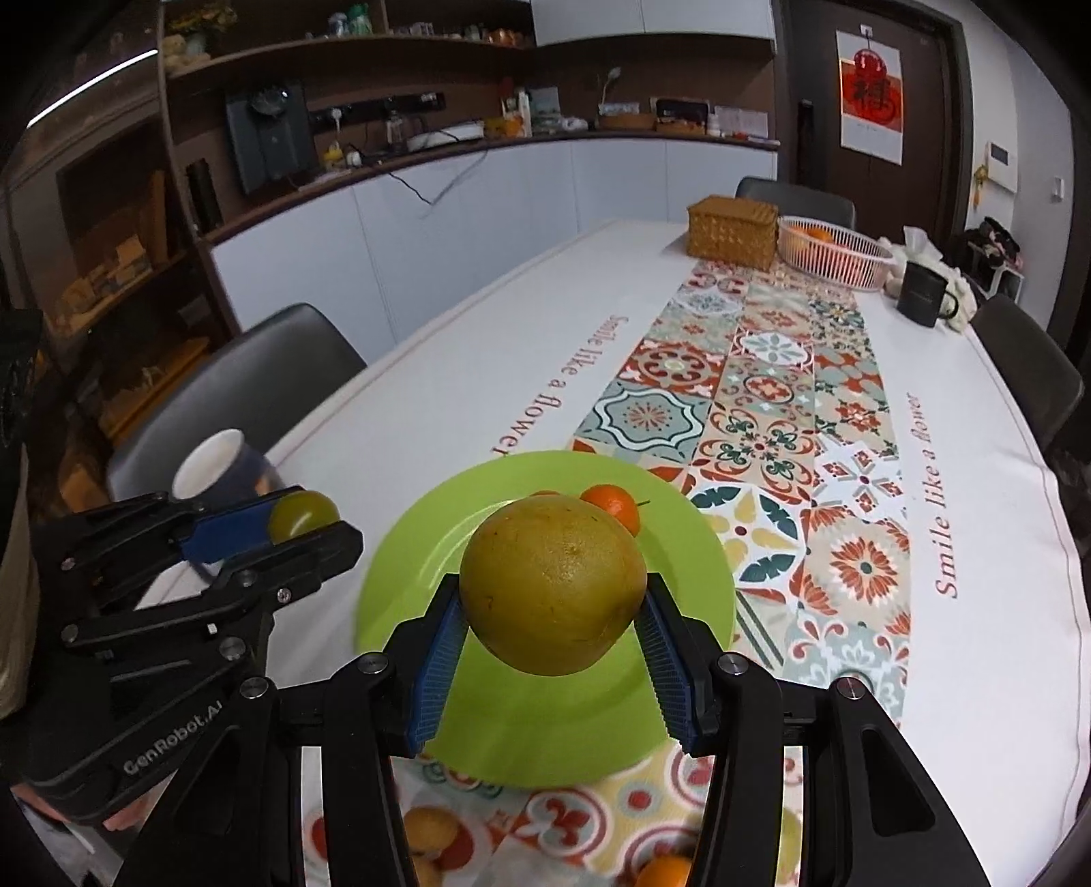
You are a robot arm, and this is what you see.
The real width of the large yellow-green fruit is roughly 47 millimetres.
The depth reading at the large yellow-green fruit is 96 millimetres.
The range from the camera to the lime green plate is 182 millimetres.
